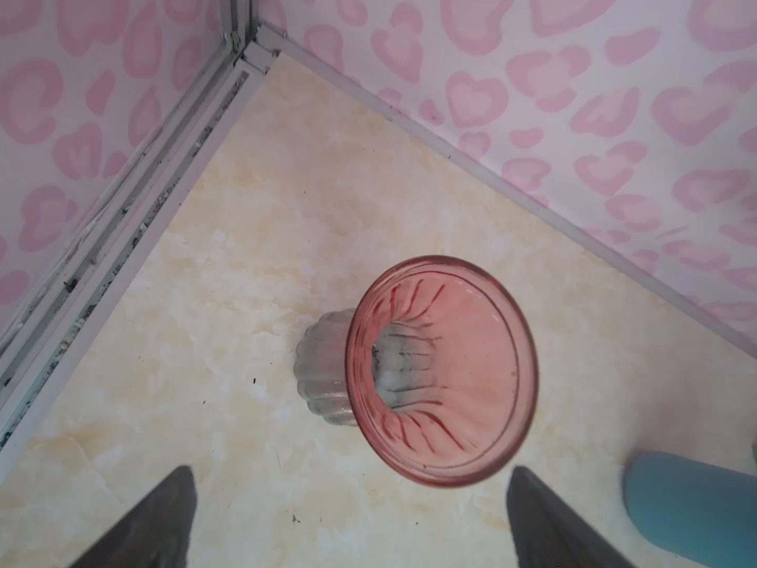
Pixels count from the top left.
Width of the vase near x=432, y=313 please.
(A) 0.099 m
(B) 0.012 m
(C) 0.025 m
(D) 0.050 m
A
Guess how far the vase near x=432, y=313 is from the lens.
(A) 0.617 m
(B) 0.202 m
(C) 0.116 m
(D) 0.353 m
B
